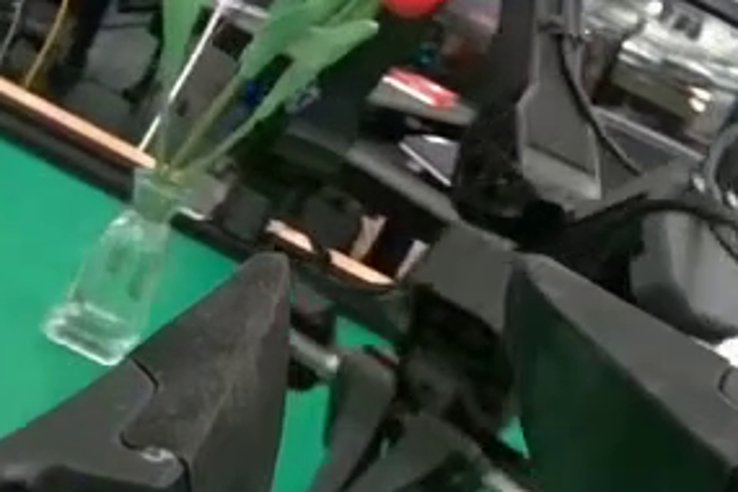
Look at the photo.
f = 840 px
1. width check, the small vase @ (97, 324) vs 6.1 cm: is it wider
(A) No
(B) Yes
A
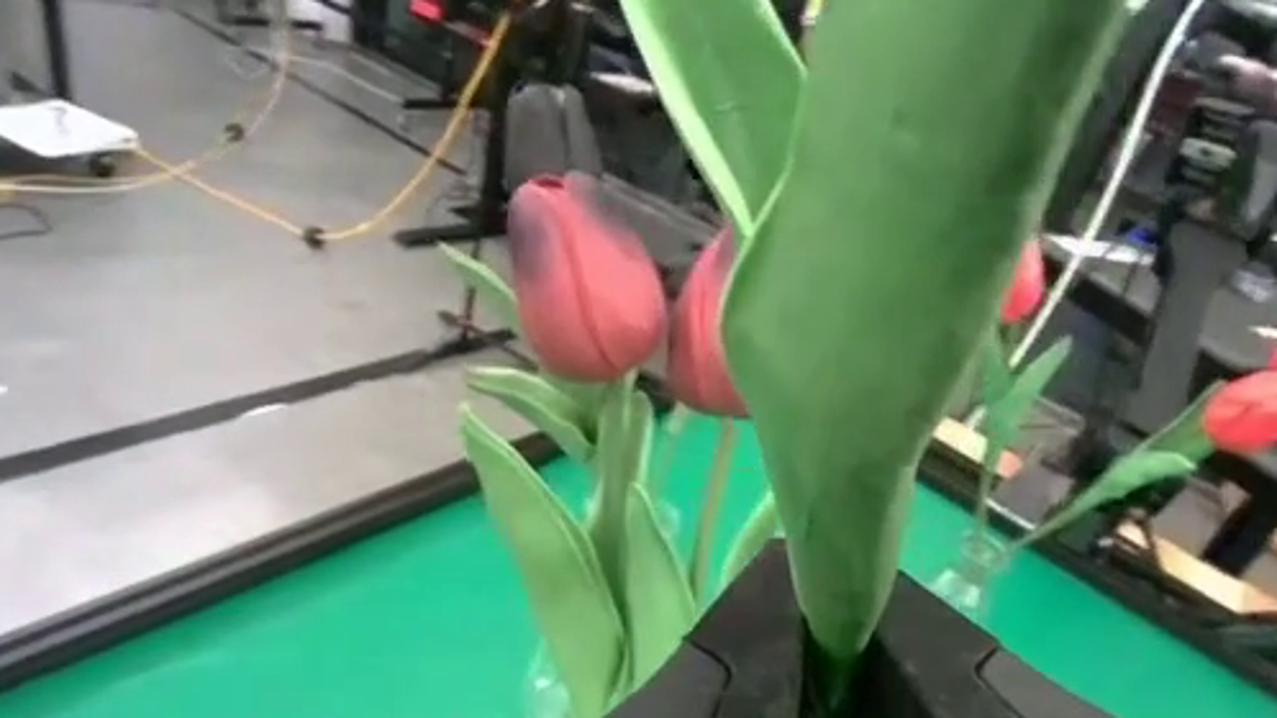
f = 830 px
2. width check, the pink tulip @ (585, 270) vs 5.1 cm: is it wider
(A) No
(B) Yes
A
